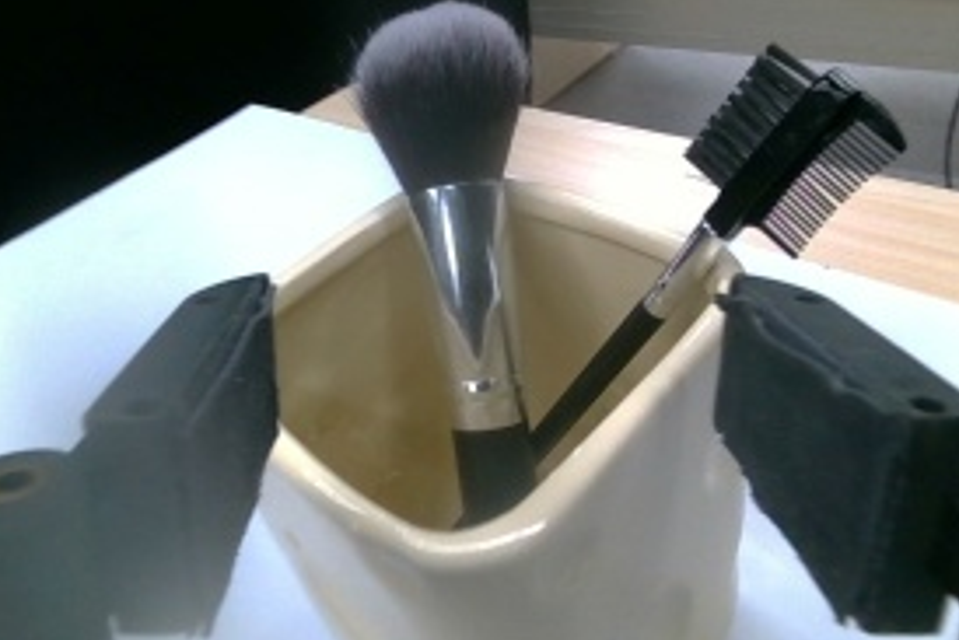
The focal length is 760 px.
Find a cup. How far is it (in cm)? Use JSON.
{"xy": [561, 603], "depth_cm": 11.1}
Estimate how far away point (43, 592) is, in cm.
5.1
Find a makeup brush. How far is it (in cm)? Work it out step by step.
Pixel: (442, 64)
Opposite edges: (424, 10), (527, 421)
Size in the image = √((527 − 424)² + (421 − 10)²) = 424 px
Actual size ≈ 8.7 cm
Distance = focal length × actual size ÷ size in the image = 760 × 8.7 ÷ 424 = 15.6 cm
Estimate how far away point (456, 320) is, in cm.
15.6
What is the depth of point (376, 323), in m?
0.176
